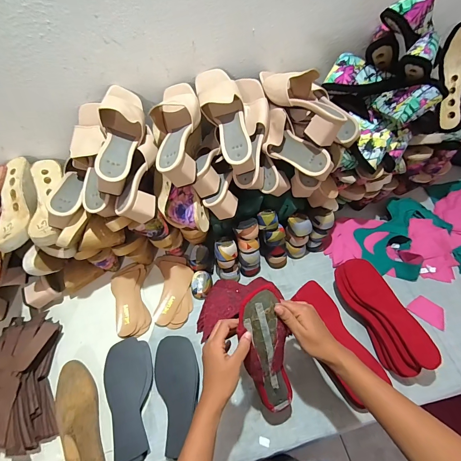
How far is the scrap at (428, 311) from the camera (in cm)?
67.0
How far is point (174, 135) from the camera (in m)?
0.536
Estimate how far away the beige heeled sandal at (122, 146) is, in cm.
56.3
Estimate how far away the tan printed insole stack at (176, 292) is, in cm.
71.8
